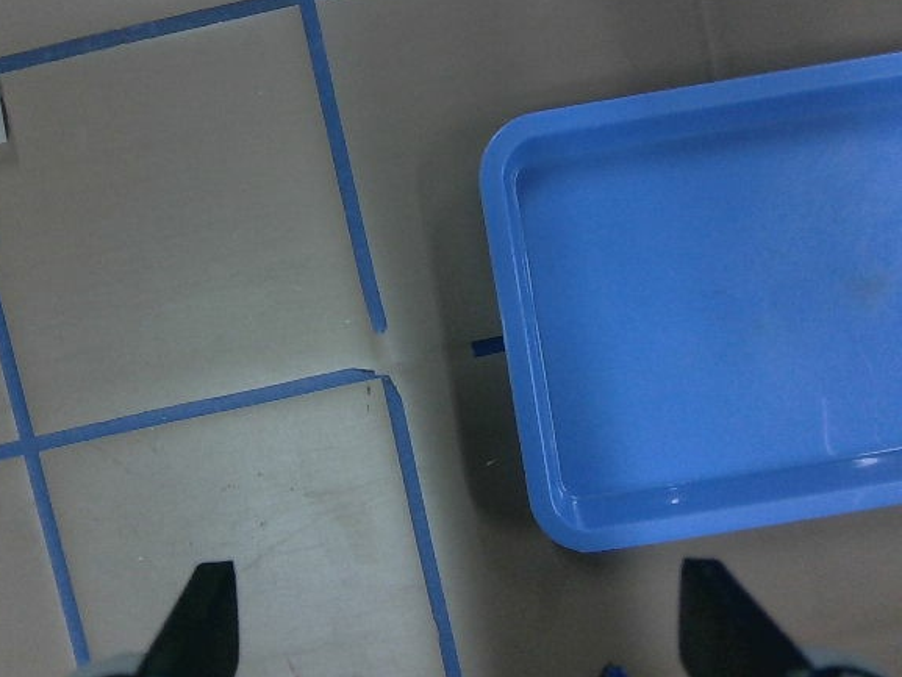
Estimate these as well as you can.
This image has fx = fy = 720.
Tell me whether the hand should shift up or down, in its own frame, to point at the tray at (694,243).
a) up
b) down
a
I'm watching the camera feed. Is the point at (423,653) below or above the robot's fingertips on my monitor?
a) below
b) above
a
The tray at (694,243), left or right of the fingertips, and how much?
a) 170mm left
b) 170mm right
b
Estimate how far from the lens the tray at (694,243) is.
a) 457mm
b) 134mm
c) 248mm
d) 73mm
a
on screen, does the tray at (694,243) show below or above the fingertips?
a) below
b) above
b
